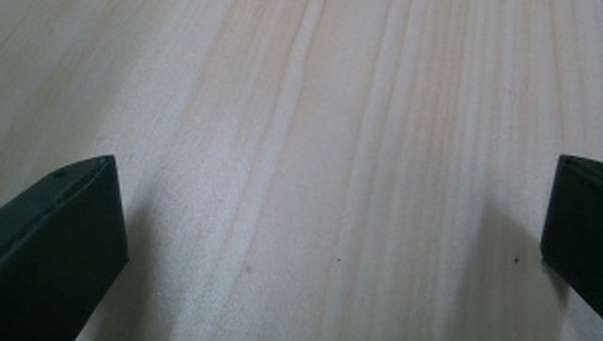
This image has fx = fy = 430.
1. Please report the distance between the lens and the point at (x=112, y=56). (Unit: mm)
roughly 117 mm
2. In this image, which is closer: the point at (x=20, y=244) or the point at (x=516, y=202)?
the point at (x=20, y=244)
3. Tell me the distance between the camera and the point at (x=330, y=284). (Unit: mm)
roughly 96 mm
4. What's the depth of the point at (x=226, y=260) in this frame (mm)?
roughly 97 mm
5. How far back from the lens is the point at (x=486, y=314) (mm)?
roughly 95 mm
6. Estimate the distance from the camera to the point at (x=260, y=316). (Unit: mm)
roughly 92 mm
